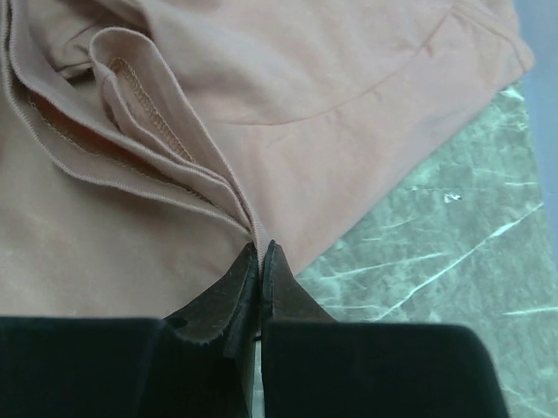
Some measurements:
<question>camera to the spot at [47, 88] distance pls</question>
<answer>140 mm</answer>
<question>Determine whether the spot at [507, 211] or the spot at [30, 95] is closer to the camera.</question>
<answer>The spot at [30, 95]</answer>
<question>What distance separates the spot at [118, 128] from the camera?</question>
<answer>163 mm</answer>
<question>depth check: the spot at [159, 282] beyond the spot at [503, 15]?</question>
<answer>No</answer>
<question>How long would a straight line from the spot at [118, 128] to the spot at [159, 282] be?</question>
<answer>74 mm</answer>
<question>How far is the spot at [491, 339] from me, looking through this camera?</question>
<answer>293 mm</answer>
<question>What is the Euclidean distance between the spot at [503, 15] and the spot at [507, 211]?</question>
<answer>147 mm</answer>
